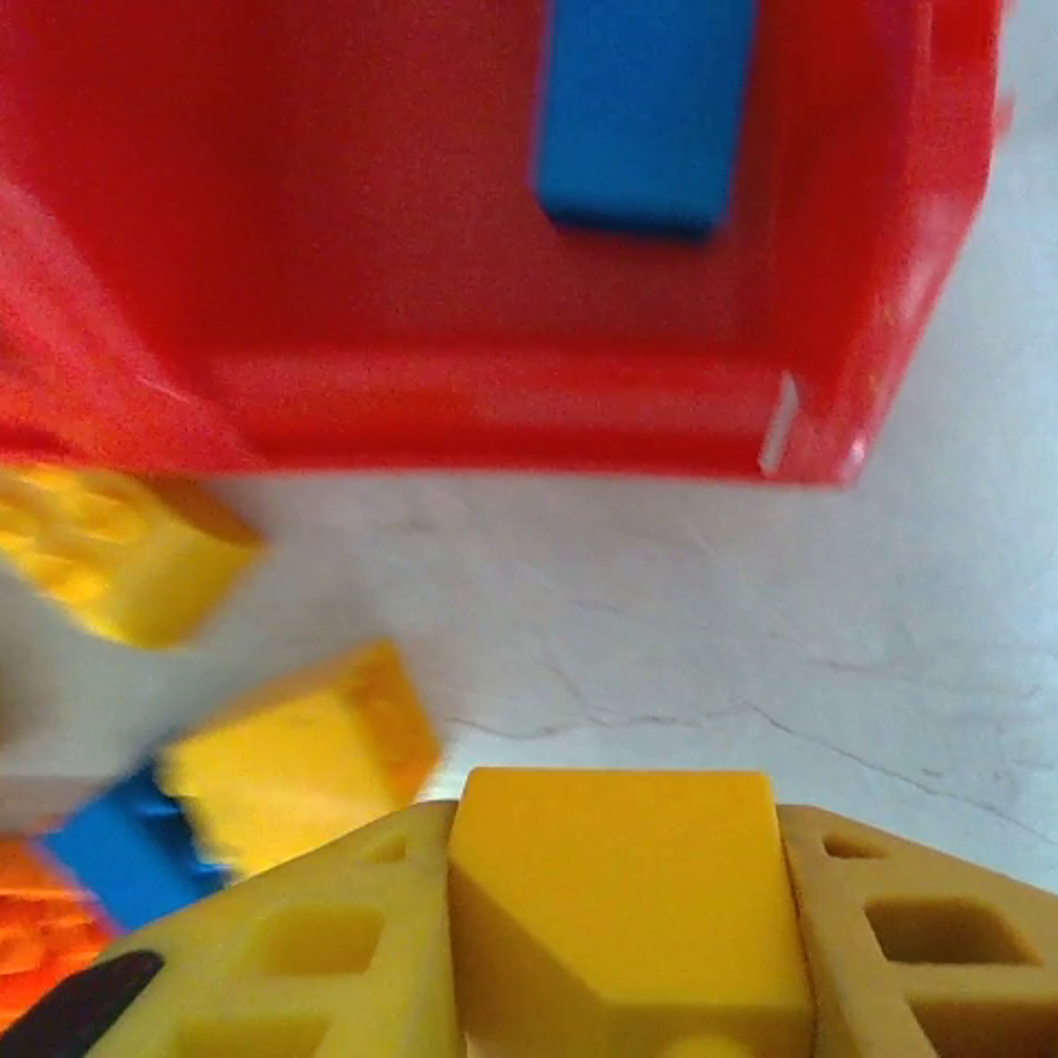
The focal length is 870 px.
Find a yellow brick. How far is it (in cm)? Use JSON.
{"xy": [616, 893], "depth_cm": 6.9}
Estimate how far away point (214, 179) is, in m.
0.15
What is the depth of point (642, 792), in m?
0.08
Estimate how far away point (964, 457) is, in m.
0.18
